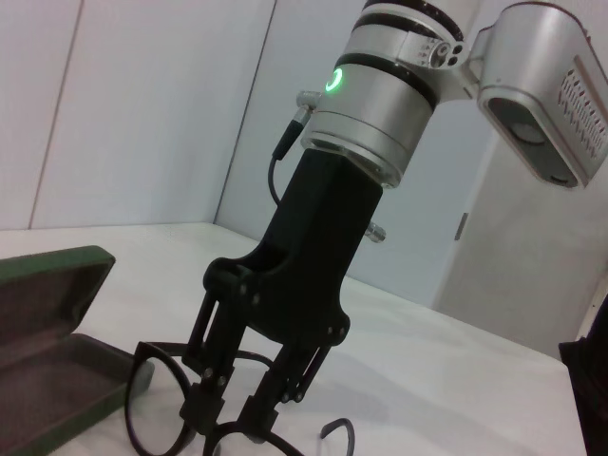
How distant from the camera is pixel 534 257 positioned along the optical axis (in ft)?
5.78

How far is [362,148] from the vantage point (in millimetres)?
294

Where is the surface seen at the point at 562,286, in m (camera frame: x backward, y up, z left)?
(-1.750, -0.168, -0.794)

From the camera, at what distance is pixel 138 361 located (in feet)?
1.18

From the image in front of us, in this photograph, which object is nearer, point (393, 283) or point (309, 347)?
point (309, 347)

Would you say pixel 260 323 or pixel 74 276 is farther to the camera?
pixel 74 276

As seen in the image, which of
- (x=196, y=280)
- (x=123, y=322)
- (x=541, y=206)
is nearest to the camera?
(x=123, y=322)

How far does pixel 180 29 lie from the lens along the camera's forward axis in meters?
0.76

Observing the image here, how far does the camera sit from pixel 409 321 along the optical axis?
770 mm

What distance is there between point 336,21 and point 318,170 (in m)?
0.69

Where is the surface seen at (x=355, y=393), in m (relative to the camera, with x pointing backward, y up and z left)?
(-0.488, -0.137, -0.049)

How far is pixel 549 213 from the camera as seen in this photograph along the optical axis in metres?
1.73

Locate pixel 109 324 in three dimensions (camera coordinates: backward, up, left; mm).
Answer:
(-475, -77, 153)

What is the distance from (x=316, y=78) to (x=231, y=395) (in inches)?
25.04

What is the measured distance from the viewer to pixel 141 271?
63.3cm

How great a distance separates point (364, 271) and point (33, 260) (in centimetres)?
65.0

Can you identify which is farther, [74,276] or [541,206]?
[541,206]

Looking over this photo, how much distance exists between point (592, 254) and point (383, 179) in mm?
1627

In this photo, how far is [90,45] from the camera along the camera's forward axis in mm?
636

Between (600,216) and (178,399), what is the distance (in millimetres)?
1621

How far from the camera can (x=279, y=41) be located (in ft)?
3.12

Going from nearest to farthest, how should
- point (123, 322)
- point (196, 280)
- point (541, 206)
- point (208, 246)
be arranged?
point (123, 322)
point (196, 280)
point (208, 246)
point (541, 206)

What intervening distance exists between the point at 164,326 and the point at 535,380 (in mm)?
441
